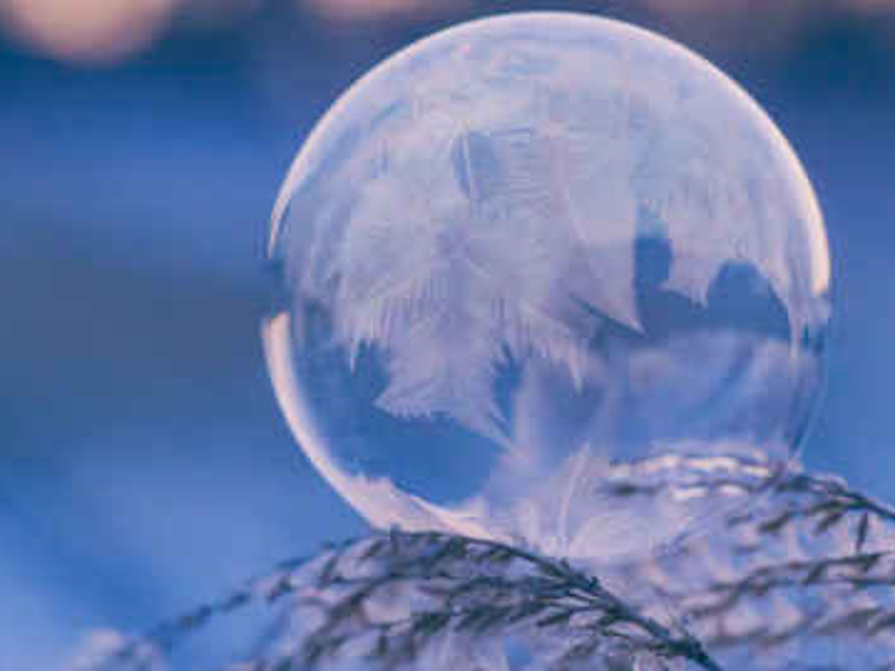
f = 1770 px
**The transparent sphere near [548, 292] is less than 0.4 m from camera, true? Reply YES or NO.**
YES

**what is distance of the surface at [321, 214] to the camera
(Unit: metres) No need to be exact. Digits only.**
0.20

